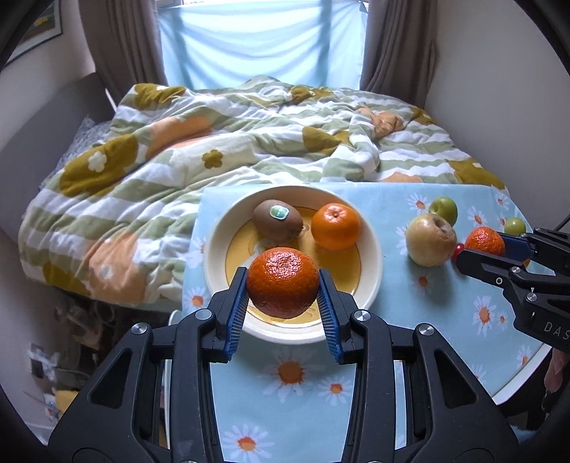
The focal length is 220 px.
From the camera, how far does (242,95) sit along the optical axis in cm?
81.2

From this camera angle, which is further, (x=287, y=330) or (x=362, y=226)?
(x=362, y=226)

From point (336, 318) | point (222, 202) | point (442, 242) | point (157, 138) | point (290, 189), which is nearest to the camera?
point (336, 318)

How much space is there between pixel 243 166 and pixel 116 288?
51.7 cm

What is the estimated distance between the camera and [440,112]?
97.2 centimetres

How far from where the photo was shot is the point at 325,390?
0.169m

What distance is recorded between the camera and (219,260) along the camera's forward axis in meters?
0.245

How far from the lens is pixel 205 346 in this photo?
2.55 inches

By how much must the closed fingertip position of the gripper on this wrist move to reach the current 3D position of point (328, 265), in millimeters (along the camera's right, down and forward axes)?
(54, 21, 122)

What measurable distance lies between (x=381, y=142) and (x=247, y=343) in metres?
0.833

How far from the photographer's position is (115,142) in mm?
566

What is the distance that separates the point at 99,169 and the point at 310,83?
1325mm

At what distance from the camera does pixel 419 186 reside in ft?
1.150

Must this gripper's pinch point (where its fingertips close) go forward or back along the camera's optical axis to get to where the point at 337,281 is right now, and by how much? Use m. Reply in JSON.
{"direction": "forward", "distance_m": 0.109}

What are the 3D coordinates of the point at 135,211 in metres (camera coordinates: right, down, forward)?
(-0.439, -0.021, 0.545)

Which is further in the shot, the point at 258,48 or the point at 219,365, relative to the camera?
the point at 258,48

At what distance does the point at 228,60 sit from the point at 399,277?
1.473 m

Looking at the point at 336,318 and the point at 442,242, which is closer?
the point at 336,318

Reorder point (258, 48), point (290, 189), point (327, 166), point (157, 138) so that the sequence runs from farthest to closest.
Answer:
point (258, 48)
point (157, 138)
point (327, 166)
point (290, 189)

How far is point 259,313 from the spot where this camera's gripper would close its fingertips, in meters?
0.112

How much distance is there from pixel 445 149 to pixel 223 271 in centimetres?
94.8

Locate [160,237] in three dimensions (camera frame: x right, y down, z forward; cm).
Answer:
(-31.7, 4.9, 50.5)

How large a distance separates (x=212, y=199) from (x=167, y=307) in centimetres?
39.0

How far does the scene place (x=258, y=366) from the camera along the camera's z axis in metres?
0.188

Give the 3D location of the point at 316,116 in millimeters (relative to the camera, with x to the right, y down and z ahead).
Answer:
(143, -436, 868)

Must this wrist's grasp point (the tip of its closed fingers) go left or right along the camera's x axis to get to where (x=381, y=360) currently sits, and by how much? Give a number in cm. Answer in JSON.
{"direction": "right", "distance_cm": 3.1}

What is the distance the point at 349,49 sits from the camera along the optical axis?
1.088m
